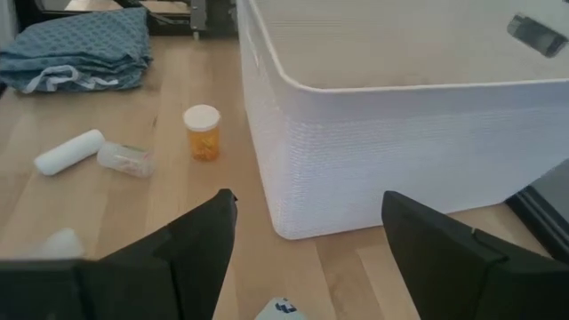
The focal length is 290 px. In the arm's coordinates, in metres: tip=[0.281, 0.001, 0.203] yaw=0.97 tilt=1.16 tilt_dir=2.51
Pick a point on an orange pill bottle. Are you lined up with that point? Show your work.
Orange pill bottle: pixel (202, 132)
Spot straight below the gripper: below the picture
Error right in the picture ≈ -0.100 m
Error up in the picture ≈ 0.209 m
Picture right, in the arm's axes = (cos(yaw), sin(yaw)) = (cos(0.97), sin(0.97)) = (0.565, 0.825)
Picture up, in the arm's axes = (-sin(yaw), cos(yaw)) = (-0.825, 0.565)
Move = error right * picture right + error up * picture up = -0.100 * (0.565, 0.825) + 0.209 * (-0.825, 0.565) = (-0.229, 0.036) m
Goal = tip + move = (0.281, 0.001) + (-0.229, 0.036) = (0.052, 0.037) m
Distance to move = sqrt((-0.229)^2 + 0.036^2) = 0.232 m
Lined up (within 0.02 m)? 0.232 >= 0.02, so no
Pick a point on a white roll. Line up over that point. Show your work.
White roll: pixel (68, 151)
Spot straight below the gripper: below the picture
Error right in the picture ≈ -0.264 m
Error up in the picture ≈ 0.194 m
Picture right, in the arm's axes = (cos(yaw), sin(yaw)) = (cos(0.97), sin(0.97)) = (0.565, 0.825)
Picture up, in the arm's axes = (-sin(yaw), cos(yaw)) = (-0.825, 0.565)
Move = error right * picture right + error up * picture up = -0.264 * (0.565, 0.825) + 0.194 * (-0.825, 0.565) = (-0.309, -0.108) m
Goal = tip + move = (0.281, 0.001) + (-0.309, -0.108) = (-0.028, -0.107) m
Distance to move = sqrt((-0.309)^2 + (-0.108)^2) = 0.327 m
Already lined up (within 0.02 m)? 0.327 >= 0.02, so no
